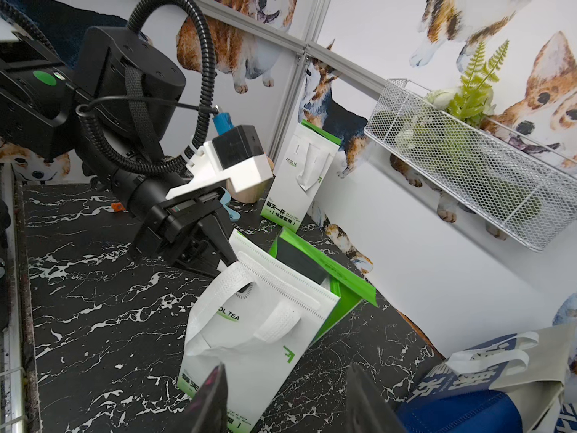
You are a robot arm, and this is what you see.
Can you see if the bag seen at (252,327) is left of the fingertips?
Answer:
Yes
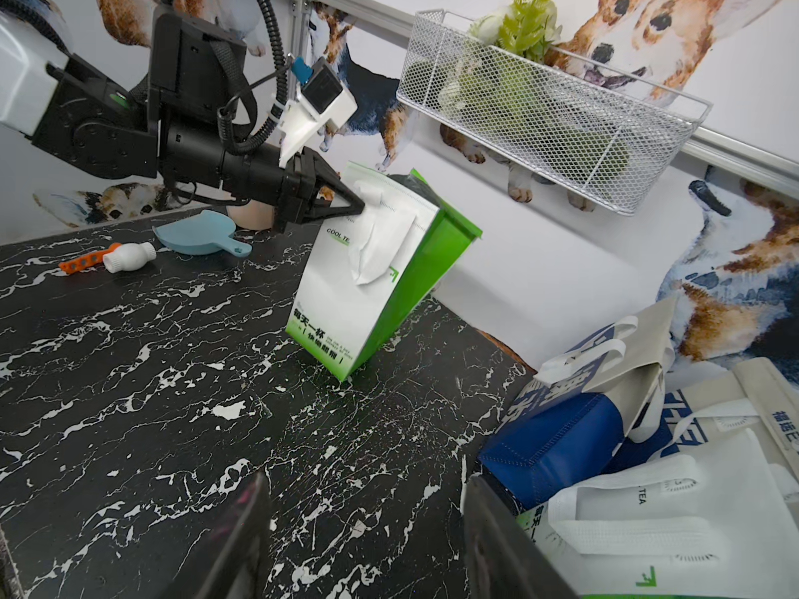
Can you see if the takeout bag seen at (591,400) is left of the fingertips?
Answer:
No
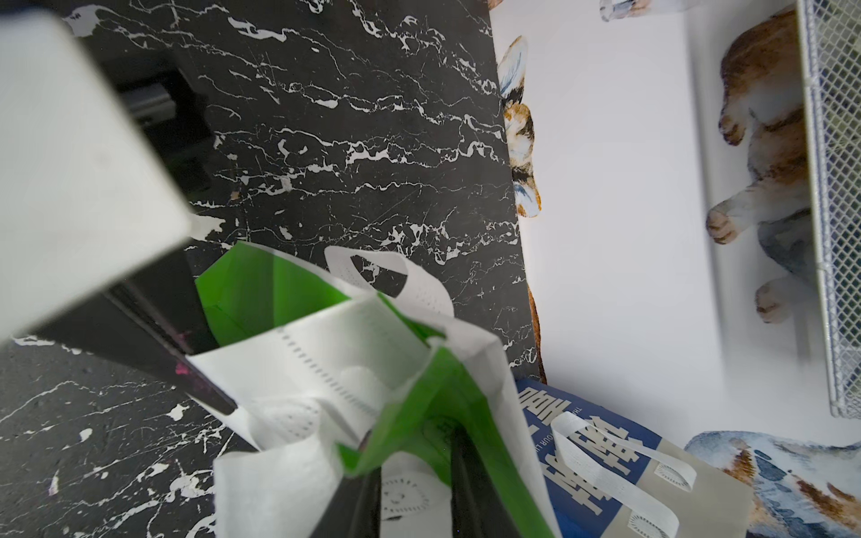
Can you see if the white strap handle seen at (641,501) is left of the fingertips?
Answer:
No
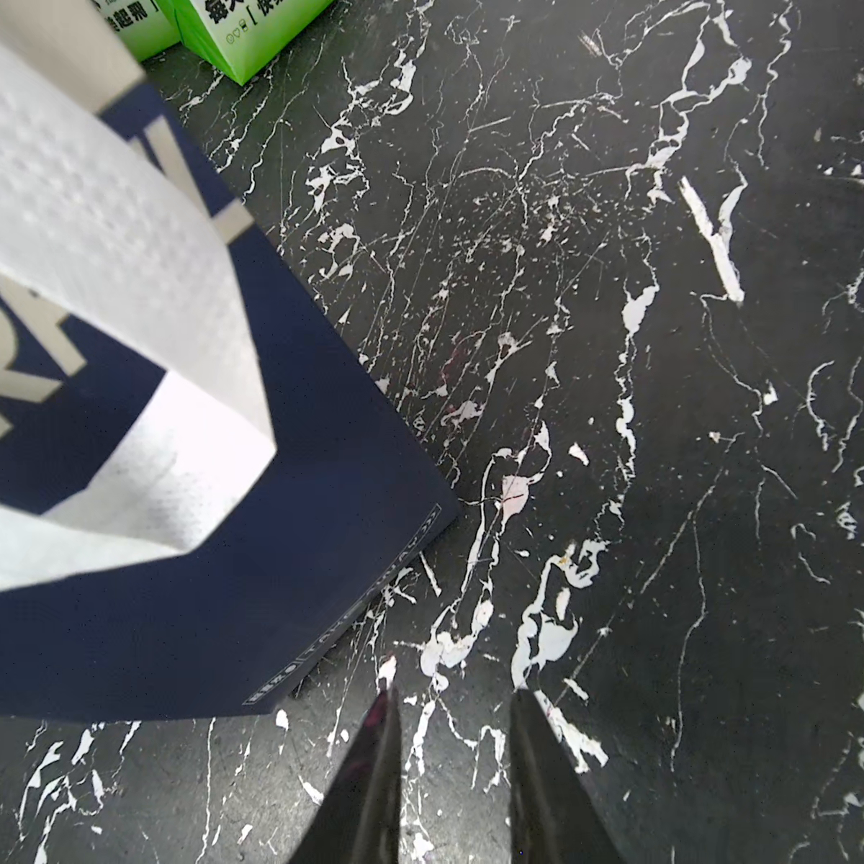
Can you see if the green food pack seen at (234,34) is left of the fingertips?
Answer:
Yes
